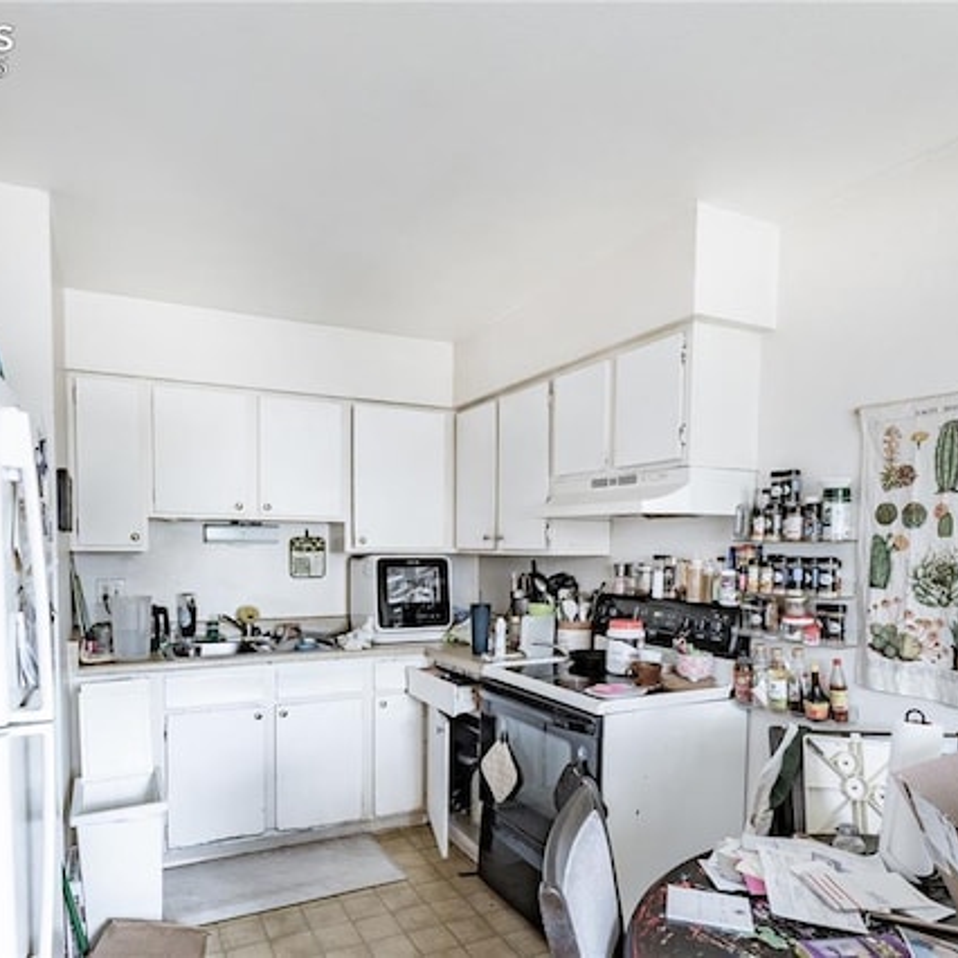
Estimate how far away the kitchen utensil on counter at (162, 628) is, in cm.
322.5
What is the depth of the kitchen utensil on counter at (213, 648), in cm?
311.9
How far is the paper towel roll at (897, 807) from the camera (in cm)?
132.3
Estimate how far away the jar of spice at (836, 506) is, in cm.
203.1
